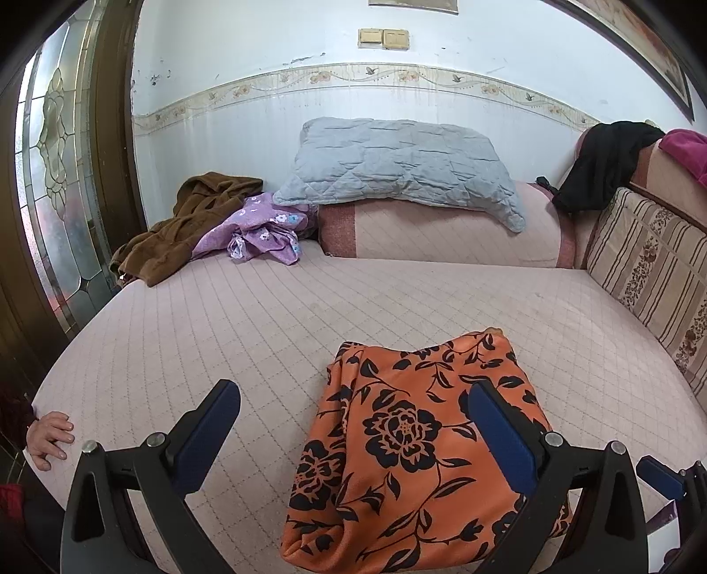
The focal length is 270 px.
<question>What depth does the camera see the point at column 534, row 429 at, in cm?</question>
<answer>About 6.6cm.</answer>
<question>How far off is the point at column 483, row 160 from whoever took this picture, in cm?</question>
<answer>Looks like 55.9cm.</answer>
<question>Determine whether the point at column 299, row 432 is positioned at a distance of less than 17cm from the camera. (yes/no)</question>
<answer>no</answer>
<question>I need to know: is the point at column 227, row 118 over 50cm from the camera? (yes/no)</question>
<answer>yes</answer>
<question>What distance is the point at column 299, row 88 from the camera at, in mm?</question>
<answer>685mm from the camera.</answer>
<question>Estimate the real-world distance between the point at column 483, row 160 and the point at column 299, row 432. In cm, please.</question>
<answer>Around 69.8cm.</answer>
